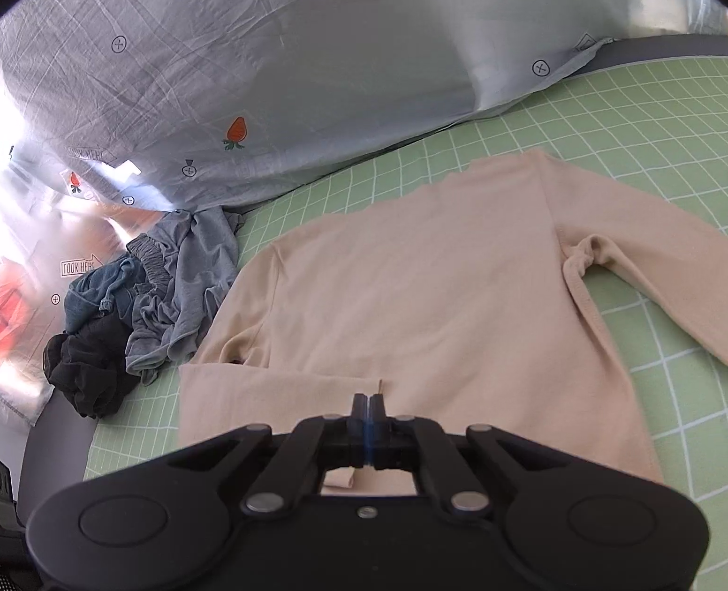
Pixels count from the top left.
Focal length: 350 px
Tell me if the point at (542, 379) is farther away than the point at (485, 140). no
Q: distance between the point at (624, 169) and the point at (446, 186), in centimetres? 19.7 cm
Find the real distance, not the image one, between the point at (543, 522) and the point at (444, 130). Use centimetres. 48.7 cm
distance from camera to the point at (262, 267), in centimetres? 42.6 cm
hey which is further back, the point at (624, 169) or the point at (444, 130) the point at (444, 130)
